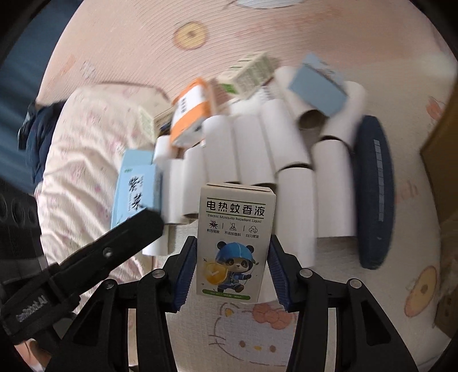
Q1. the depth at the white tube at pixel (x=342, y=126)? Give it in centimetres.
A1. Approximately 14.0 cm.

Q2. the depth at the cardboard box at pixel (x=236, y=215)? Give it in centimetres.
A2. Approximately 10.5 cm.

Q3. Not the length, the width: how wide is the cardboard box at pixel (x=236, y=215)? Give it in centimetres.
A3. 4.5 cm wide.

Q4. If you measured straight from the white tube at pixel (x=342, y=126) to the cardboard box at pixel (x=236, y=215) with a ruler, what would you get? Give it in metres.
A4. About 0.140 m, straight-line.

